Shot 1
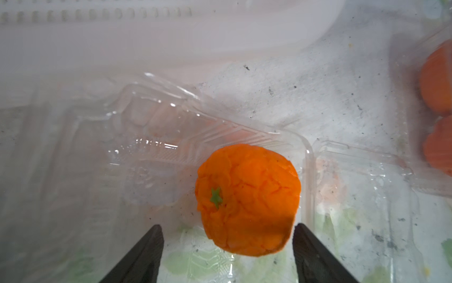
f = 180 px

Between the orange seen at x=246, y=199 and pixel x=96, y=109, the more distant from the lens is pixel x=96, y=109.
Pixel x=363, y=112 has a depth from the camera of 17.8 centimetres.
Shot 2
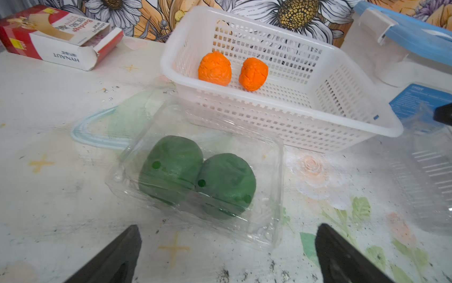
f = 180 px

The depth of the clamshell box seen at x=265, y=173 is 27.3 centimetres.
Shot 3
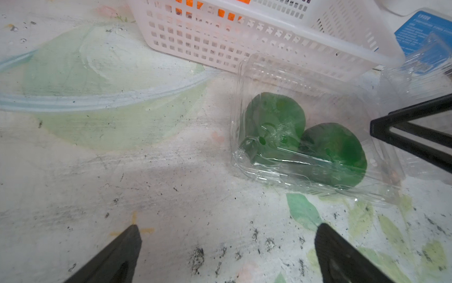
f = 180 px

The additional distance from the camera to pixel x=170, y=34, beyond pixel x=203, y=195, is 3.2 centimetres.
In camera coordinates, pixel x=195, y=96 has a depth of 22.7 centimetres.
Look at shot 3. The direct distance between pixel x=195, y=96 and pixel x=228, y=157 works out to 8.5 centimetres.
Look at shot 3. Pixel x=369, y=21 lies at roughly 23.9 centimetres from the camera.
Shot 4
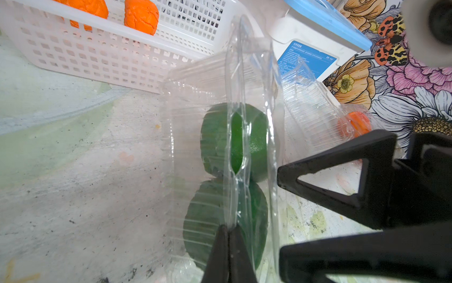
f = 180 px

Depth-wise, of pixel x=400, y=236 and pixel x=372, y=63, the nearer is pixel x=400, y=236.
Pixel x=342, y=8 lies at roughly 64.1 centimetres from the camera.
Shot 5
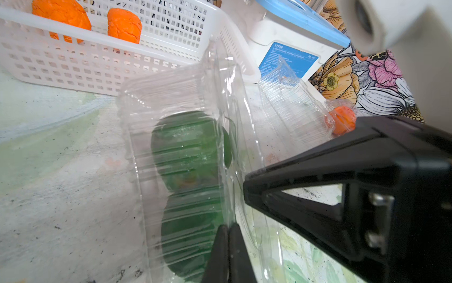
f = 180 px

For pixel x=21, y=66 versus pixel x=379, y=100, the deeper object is pixel x=379, y=100.
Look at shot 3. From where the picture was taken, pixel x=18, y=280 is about 12.8 centimetres away.
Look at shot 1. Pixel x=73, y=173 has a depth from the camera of 13.1 centimetres.
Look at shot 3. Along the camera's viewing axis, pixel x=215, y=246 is 16.3 centimetres out.
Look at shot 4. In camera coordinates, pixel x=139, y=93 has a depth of 26.6 centimetres.
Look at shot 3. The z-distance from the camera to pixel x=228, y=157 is 20.2 centimetres.
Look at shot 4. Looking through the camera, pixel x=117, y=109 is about 23.7 centimetres away.
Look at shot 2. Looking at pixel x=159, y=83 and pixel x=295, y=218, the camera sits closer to pixel x=295, y=218.
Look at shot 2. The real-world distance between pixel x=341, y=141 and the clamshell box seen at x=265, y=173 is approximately 12.9 centimetres.
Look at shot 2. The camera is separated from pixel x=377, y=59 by 34.8 centimetres.
